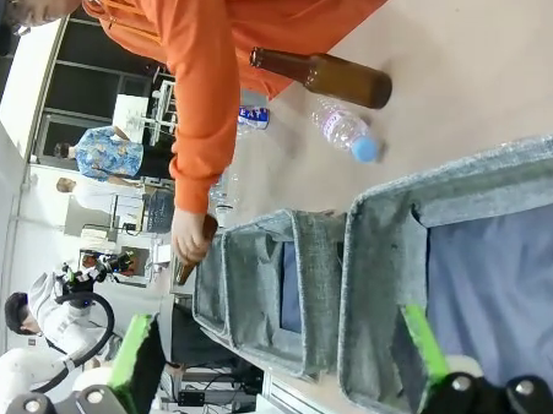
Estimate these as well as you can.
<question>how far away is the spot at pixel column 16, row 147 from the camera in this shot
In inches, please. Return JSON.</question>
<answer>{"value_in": 195.8}</answer>
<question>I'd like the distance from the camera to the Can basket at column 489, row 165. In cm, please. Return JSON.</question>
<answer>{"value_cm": 30.9}</answer>
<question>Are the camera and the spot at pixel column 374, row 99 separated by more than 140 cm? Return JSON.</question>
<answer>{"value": false}</answer>
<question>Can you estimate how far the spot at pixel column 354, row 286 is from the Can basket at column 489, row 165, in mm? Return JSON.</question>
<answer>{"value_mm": 208}</answer>
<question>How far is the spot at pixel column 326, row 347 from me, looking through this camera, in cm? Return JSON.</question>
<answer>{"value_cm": 53.1}</answer>
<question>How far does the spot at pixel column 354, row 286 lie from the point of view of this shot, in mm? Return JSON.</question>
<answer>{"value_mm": 463}</answer>
